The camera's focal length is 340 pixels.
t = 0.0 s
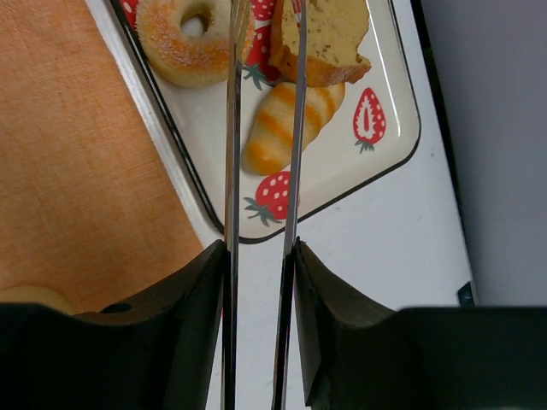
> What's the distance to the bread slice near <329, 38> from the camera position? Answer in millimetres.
286mm.
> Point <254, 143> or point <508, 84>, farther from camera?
Point <508, 84>.
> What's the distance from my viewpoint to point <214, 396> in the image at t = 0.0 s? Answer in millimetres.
336mm.
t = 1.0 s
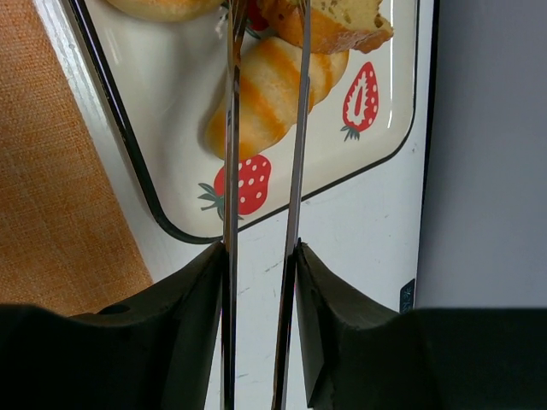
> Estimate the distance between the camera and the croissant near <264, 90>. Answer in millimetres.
211mm.
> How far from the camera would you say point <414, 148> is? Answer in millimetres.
378mm.
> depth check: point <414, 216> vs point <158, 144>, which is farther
Point <414, 216>.
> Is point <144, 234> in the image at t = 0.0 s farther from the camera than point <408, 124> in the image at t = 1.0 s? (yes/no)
No.
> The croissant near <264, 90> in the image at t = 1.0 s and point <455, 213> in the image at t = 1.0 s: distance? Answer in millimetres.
322mm.
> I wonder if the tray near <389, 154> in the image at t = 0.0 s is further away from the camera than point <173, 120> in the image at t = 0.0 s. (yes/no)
Yes.
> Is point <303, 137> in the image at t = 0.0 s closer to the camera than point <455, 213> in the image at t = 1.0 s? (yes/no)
Yes.
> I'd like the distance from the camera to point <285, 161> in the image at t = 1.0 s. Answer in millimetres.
279mm.
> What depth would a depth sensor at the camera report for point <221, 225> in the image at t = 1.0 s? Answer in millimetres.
258mm.
